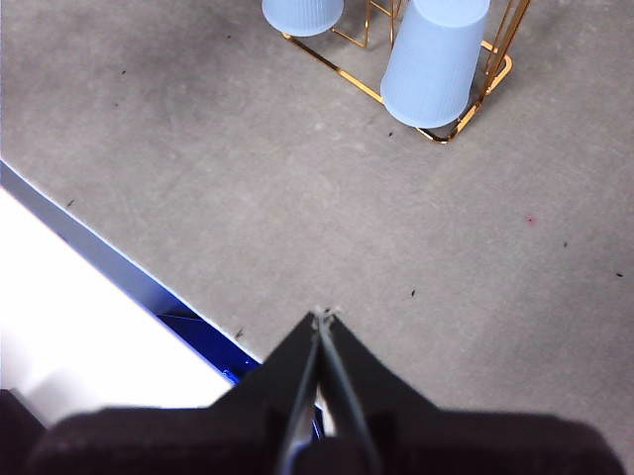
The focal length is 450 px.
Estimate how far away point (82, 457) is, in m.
0.053
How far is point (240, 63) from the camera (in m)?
0.490
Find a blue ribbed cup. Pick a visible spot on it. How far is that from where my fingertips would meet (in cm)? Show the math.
Where the fingertips would meet: at (324, 322), depth ≈ 13.4 cm
Blue ribbed cup: at (426, 84), depth ≈ 36.7 cm
Ahead = object depth - fingertip depth = 36.7 - 13.4 = 23.3 cm
Right of the fingertips ≈ 8.3 cm
Down from the fingertips ≈ -15.0 cm
Total distance = √(ahead² + right² + down²) = √(23.3² + 8.3² + (-15.0)²) = 28.9 cm
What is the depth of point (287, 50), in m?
0.494
